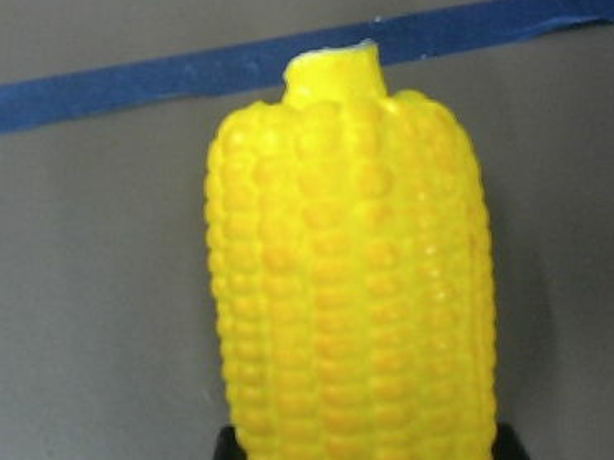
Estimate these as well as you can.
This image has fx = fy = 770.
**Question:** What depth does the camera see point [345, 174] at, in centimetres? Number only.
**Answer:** 12.2

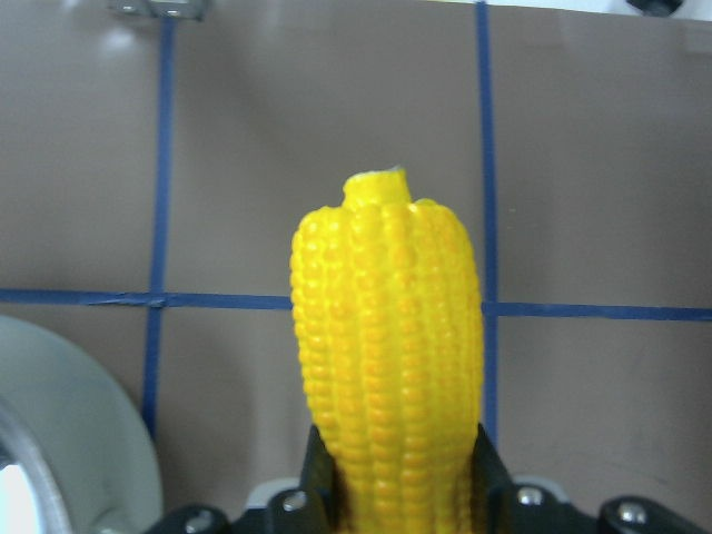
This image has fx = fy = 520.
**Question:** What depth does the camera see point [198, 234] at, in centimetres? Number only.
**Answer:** 36.9

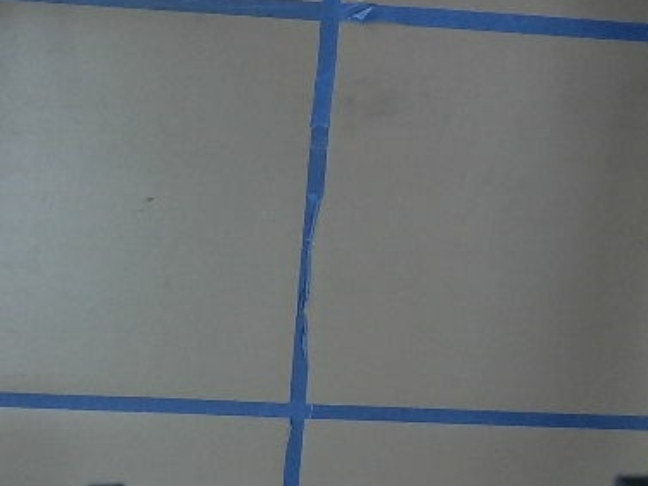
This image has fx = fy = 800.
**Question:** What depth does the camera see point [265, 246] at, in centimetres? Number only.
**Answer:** 46.1

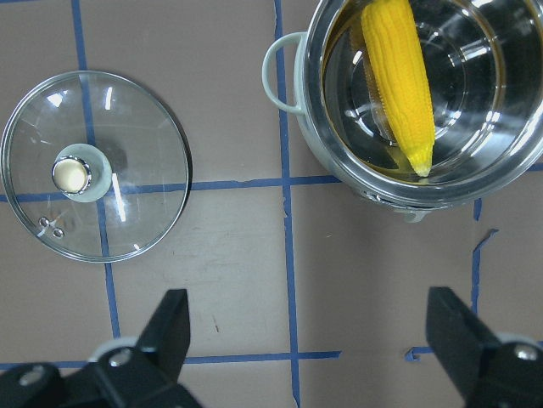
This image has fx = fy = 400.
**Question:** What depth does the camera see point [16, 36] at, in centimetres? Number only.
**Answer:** 47.4

